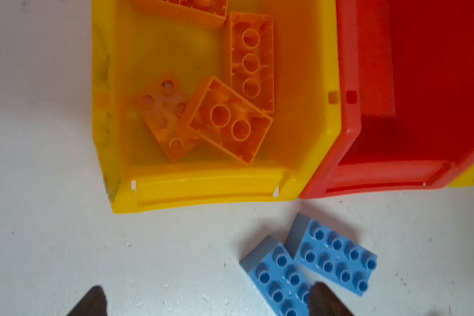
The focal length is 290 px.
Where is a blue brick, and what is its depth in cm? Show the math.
Position in the image: (267, 264)
Edges: (267, 302), (303, 276)
Size in pixels = √((303 − 267)² + (302 − 276)²) = 44 px
Real size ≈ 3.0 cm
Distance = focal length × real size / size in pixels = 290 × 3.0 / 44 = 19.8 cm
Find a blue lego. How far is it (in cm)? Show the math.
Position in the image: (321, 249)
Edges: (289, 232), (370, 275)
Size in pixels = √((370 − 289)² + (275 − 232)²) = 92 px
Real size ≈ 6.7 cm
Distance = focal length × real size / size in pixels = 290 × 6.7 / 92 = 21.1 cm
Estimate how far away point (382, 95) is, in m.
0.242
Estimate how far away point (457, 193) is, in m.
0.257
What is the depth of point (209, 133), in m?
0.175
